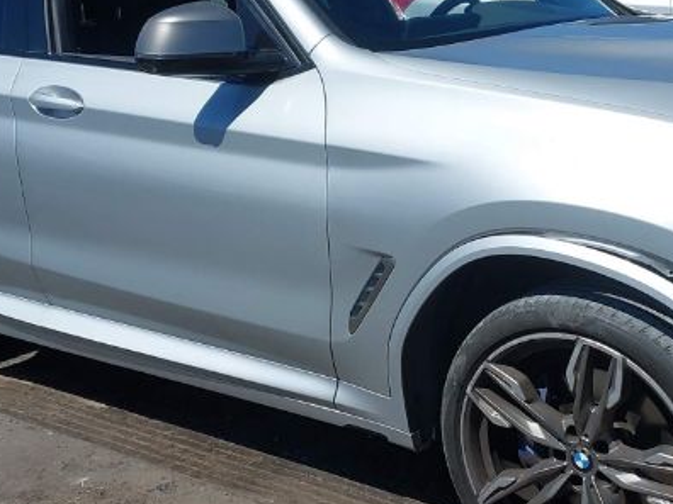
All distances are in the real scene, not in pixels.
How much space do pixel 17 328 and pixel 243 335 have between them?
1.11 m

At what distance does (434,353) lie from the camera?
3.06 meters

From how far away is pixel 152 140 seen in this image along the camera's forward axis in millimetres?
3390

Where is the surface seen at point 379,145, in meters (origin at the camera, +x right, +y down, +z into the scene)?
(0.11, -0.27, 2.91)

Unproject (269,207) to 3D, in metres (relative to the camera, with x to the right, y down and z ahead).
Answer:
(-0.18, -0.12, 3.14)

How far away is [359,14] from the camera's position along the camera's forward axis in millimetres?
3246

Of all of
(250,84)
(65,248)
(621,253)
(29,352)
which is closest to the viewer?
(621,253)

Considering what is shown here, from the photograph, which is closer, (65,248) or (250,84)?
(250,84)

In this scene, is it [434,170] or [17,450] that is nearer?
[434,170]

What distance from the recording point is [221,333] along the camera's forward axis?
11.3 feet

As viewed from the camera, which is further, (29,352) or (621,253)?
(29,352)

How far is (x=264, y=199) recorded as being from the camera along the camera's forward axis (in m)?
3.15

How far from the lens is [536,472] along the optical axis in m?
2.86

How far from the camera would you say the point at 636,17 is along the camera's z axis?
12.4 ft

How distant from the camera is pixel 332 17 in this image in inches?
125

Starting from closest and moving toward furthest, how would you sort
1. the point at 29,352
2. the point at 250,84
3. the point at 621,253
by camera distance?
the point at 621,253 → the point at 250,84 → the point at 29,352

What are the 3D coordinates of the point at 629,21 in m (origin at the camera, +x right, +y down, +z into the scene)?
(0.96, -0.75, 3.68)

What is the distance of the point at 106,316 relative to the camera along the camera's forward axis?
3783 mm

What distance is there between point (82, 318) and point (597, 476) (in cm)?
186

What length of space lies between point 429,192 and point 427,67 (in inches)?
14.0

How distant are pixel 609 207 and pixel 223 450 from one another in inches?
74.5

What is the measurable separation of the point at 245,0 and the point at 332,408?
1.18 metres

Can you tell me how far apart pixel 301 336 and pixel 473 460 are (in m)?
0.60
